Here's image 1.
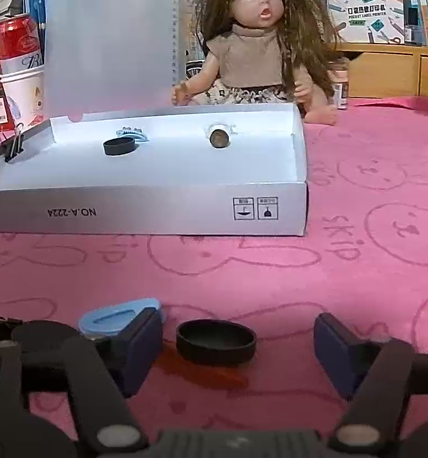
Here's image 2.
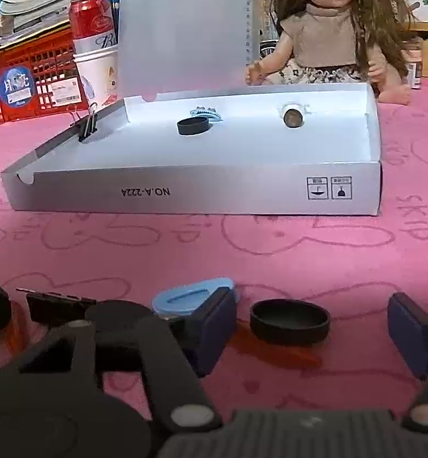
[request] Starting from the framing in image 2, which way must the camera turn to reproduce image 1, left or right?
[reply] right
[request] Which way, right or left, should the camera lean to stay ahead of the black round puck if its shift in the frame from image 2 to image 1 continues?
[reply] left
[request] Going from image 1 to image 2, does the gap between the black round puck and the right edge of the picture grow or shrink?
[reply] shrink
